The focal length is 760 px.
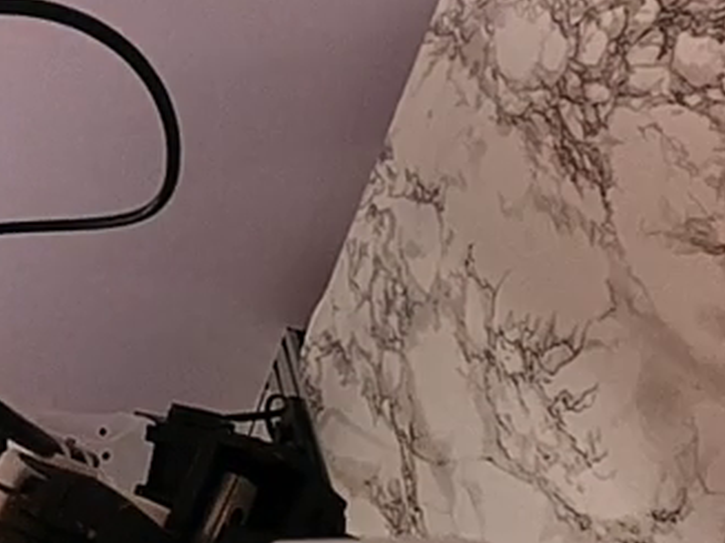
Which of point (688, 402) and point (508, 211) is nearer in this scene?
point (688, 402)

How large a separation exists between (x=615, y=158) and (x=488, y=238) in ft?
0.38

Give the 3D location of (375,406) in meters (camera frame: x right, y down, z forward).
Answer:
(0.010, 0.097, 0.544)

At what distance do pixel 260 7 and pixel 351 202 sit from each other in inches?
8.44

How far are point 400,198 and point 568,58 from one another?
0.23 metres

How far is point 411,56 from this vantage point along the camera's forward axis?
0.72 meters

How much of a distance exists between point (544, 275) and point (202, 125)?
43.0 cm

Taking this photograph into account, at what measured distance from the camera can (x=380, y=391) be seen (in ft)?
1.79

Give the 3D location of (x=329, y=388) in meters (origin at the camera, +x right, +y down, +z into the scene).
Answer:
(-0.029, 0.101, 0.651)

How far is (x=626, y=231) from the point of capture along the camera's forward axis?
33.1cm

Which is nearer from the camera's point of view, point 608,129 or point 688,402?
point 688,402

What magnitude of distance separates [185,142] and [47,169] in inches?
5.44

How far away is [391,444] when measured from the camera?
50.1 centimetres

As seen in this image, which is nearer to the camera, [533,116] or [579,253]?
[579,253]

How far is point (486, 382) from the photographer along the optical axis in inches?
16.20

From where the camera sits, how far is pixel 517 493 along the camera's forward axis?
354 mm

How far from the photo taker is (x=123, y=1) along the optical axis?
0.65 metres

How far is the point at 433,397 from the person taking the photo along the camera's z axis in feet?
1.52

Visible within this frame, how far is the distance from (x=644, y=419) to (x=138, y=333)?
2.002 feet

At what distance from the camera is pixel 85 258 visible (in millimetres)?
740

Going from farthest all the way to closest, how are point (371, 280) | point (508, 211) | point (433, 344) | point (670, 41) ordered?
point (371, 280) → point (433, 344) → point (508, 211) → point (670, 41)

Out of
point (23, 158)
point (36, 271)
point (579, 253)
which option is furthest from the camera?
point (36, 271)

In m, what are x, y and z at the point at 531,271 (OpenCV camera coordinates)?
(0.089, 0.000, 0.399)
